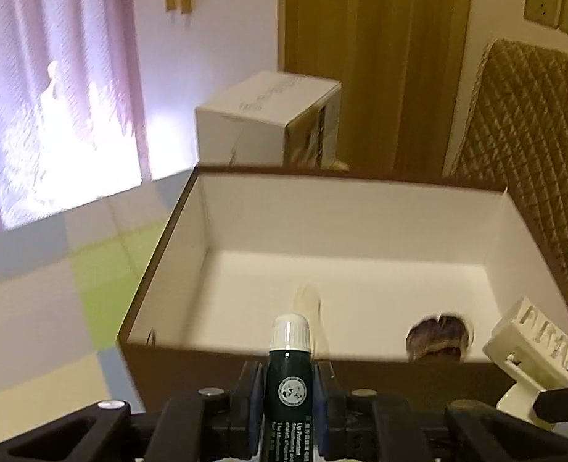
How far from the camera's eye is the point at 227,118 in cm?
55.6

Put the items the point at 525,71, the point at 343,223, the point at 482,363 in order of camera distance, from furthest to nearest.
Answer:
1. the point at 525,71
2. the point at 343,223
3. the point at 482,363

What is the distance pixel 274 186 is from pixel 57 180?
3.960 feet

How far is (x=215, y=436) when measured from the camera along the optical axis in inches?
3.72

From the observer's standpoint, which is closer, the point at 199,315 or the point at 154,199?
the point at 199,315

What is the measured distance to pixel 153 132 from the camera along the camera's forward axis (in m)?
1.460

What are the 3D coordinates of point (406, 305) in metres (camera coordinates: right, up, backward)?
(0.133, -0.079, -0.480)

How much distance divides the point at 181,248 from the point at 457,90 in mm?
869

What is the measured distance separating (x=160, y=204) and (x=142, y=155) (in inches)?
39.51

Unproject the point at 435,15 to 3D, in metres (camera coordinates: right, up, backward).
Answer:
(0.315, 0.459, -0.859)

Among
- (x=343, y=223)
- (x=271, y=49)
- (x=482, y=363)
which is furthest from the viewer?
(x=271, y=49)

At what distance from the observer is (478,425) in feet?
0.262

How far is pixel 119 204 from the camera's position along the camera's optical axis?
640 mm

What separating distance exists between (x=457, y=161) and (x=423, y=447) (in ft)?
3.344

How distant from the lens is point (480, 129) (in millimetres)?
928

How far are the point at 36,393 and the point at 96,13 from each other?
4.017ft

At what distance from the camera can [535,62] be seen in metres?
0.785

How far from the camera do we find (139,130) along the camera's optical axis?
59.24 inches

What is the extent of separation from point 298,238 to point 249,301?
0.096 m

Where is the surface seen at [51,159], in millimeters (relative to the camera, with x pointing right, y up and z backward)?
(-768, 247, -1370)

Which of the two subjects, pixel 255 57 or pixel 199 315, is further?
pixel 255 57

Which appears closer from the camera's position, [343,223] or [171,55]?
[343,223]

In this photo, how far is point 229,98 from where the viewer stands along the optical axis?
23.57 inches
